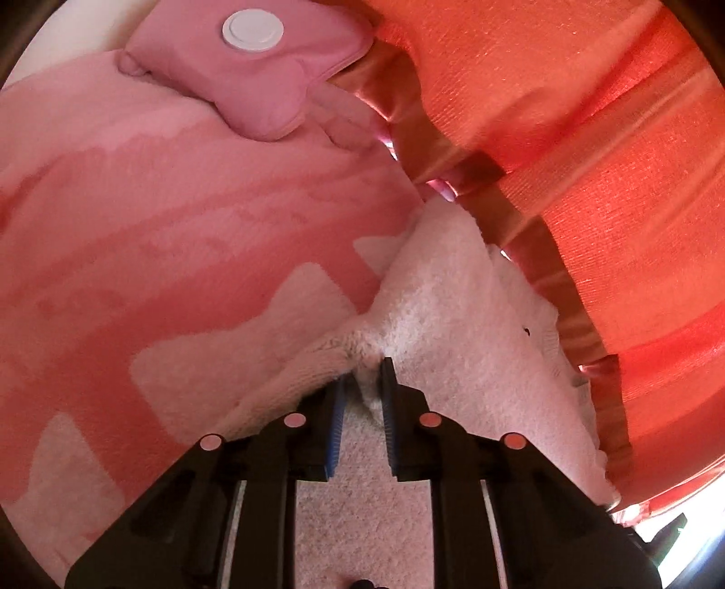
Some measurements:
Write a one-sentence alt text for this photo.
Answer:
A black two-fingered gripper reaches towards a raised fold of pale pink fabric, with a shiny orange-red curtain behind it.
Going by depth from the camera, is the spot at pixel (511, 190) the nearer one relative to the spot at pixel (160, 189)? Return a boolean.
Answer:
False
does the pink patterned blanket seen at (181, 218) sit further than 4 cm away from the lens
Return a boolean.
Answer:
True
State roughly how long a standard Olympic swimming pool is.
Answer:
50 metres
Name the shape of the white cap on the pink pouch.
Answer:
Round
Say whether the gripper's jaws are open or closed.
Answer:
Slightly open
